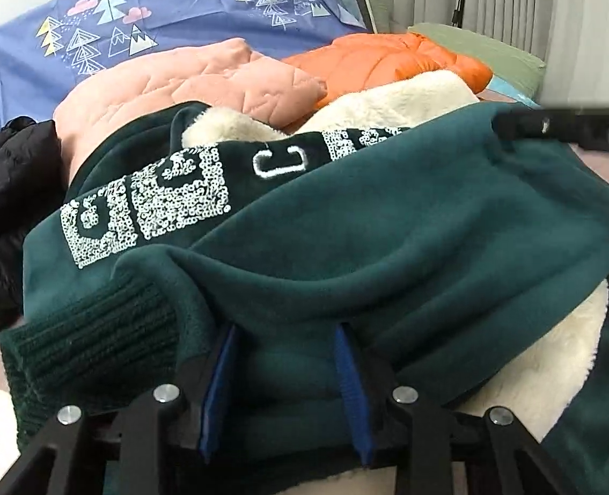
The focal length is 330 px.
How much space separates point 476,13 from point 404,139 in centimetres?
131.4

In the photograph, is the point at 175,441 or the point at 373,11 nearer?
the point at 175,441

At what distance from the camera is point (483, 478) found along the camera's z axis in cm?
5.4

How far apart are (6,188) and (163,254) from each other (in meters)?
0.143

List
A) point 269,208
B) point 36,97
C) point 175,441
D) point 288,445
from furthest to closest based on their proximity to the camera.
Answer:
point 36,97 > point 269,208 > point 288,445 > point 175,441

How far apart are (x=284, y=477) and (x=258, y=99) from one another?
22.0 centimetres

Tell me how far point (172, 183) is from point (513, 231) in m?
0.156

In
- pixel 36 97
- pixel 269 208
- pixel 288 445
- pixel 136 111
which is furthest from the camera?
pixel 36 97

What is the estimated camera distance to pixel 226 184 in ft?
0.446

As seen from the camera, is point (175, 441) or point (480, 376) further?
point (480, 376)

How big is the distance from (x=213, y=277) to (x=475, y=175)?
0.126 m

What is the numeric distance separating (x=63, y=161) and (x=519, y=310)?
0.879 ft

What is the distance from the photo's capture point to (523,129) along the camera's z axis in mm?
145

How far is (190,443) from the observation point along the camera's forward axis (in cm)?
6.0

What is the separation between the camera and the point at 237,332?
0.344 ft

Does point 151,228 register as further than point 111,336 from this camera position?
Yes

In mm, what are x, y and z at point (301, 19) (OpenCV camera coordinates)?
(5, -733, 865)

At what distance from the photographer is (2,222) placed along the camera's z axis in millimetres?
140

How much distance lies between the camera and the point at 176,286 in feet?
0.332

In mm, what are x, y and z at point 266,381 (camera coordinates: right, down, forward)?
(-12, 44, 100)

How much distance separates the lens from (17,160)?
0.143 meters

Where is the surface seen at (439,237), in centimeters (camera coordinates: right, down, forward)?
(5.3, -0.4, 12.0)

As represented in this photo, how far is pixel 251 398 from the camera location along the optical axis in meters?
0.098
